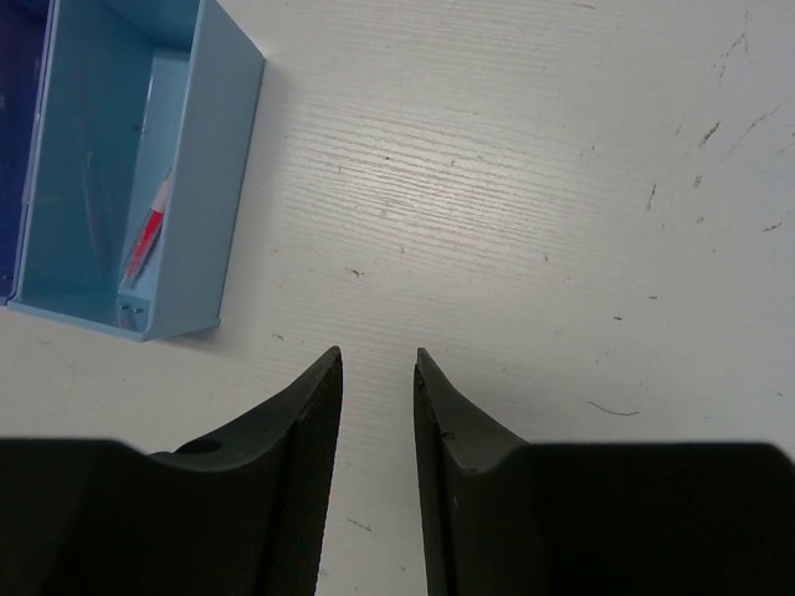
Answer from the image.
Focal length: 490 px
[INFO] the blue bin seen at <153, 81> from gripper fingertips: 256mm.
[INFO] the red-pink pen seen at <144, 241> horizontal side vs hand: Left.
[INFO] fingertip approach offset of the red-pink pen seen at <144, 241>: 138mm.
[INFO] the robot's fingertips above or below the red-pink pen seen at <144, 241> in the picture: Below.
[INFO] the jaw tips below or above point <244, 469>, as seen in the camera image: Above.
